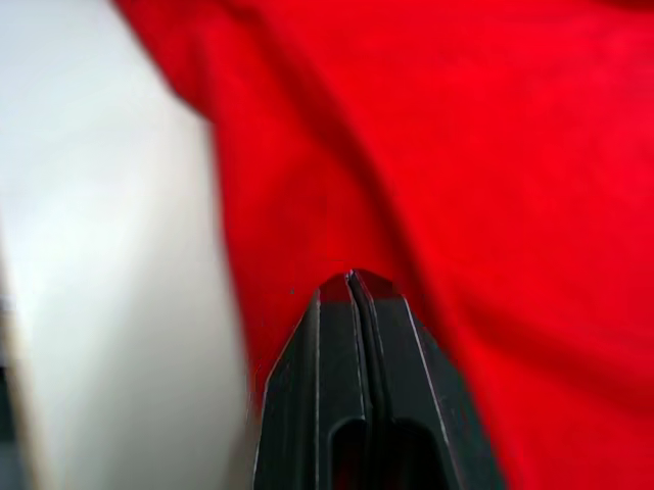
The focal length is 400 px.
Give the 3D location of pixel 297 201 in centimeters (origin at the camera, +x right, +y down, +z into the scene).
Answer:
(-0.8, -1.2, 12.6)

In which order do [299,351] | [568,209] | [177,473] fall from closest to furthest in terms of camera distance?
[299,351] → [177,473] → [568,209]

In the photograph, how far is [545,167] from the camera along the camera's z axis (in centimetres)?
14.5

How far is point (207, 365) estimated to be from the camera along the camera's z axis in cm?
10.5

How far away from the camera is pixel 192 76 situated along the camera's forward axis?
6.19 inches

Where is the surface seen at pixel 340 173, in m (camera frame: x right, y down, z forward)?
(0.005, -0.022, 0.132)

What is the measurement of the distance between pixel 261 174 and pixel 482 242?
7.3cm

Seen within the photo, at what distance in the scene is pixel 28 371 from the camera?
10.1 centimetres

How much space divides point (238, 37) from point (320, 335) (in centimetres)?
15.3

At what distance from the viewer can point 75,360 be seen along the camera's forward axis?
10.6 centimetres

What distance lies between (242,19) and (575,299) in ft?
0.57

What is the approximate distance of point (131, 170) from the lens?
0.463 ft

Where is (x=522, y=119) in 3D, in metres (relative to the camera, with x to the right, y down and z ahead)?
(0.079, -0.048, 0.160)

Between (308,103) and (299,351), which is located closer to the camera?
(299,351)

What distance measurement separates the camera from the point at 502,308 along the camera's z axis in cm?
10.4

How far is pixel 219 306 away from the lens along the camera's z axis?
0.369ft

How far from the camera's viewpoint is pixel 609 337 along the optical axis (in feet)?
0.35

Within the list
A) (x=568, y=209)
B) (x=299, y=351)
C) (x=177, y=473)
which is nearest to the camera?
(x=299, y=351)

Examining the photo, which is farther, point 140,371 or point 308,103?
point 308,103

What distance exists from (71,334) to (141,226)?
0.04 meters

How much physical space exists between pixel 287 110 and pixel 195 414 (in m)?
0.11

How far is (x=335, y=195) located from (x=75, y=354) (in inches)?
3.37

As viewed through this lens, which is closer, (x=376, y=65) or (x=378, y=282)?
(x=378, y=282)
